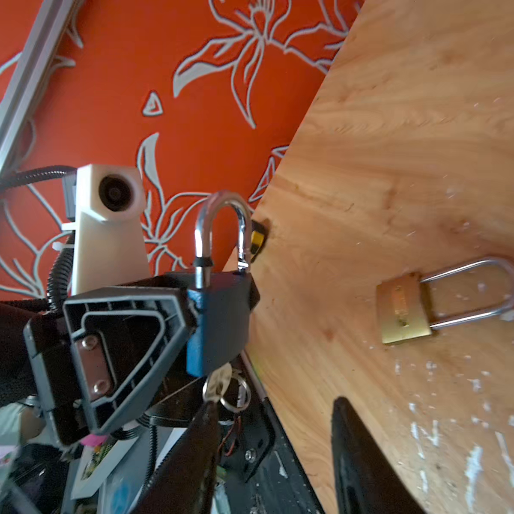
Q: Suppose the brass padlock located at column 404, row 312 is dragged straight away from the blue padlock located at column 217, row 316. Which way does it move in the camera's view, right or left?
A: Right.
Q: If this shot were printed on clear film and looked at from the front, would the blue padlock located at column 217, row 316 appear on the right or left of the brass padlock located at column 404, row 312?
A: Left.
